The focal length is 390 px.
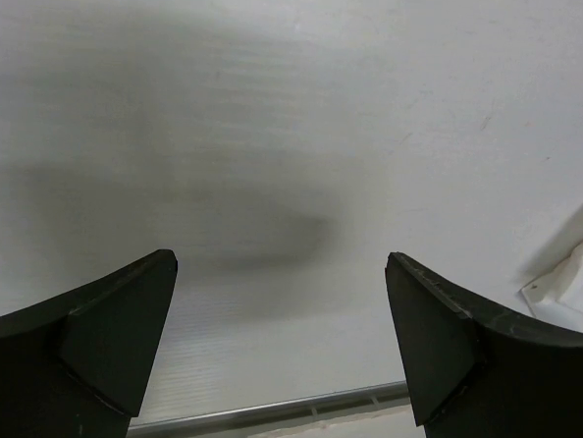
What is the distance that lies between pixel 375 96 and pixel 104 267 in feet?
0.44

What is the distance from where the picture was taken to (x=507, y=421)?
0.07m

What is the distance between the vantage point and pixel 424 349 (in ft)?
0.35

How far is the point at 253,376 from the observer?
239mm

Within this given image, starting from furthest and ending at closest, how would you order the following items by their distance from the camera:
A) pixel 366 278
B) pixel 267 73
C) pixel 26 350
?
pixel 366 278
pixel 267 73
pixel 26 350

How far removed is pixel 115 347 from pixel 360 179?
0.389 ft

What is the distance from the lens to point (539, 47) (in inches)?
6.30

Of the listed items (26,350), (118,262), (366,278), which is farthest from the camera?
(366,278)

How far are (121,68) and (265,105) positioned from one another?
0.05m

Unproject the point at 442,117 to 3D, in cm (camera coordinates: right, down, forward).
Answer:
(6.6, -4.4, 16.7)

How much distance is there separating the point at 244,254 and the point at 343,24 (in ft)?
0.35

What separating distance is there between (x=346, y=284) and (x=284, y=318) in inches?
1.57

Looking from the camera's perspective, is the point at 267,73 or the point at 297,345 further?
the point at 297,345

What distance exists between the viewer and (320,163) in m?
0.16

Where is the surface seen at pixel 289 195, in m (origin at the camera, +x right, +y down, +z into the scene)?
(-0.001, -0.010, 0.170)

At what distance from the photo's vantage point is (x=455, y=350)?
0.283ft

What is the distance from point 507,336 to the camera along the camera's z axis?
68 mm

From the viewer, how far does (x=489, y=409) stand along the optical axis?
72mm

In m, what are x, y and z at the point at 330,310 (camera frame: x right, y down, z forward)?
(0.022, 0.053, 0.221)

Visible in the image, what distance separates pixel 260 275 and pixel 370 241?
59 mm

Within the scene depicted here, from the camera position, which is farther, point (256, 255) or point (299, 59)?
point (256, 255)

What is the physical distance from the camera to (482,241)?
0.22m

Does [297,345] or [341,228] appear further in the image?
[297,345]
